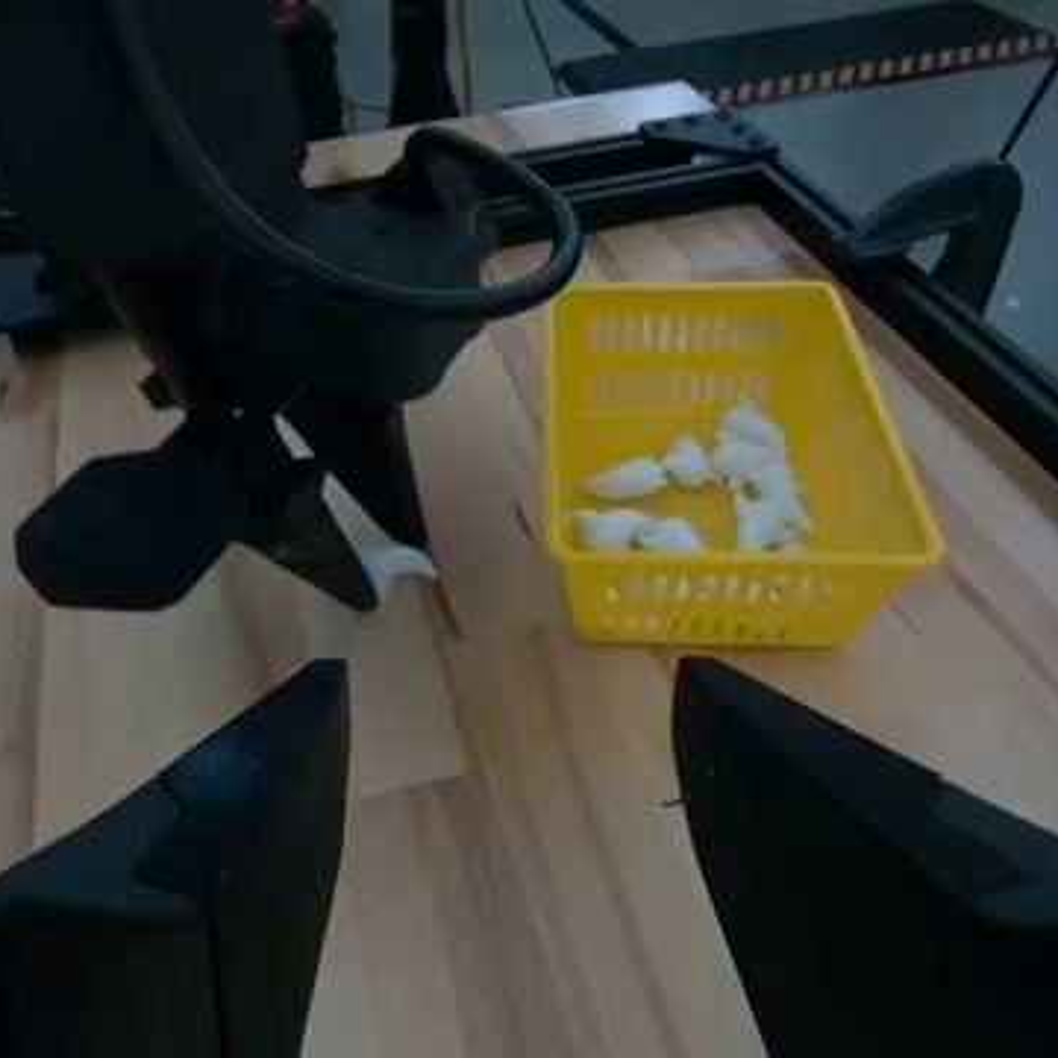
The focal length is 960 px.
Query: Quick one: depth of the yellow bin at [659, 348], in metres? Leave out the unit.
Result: 0.389
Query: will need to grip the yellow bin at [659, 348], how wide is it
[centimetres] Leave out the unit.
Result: 12.5
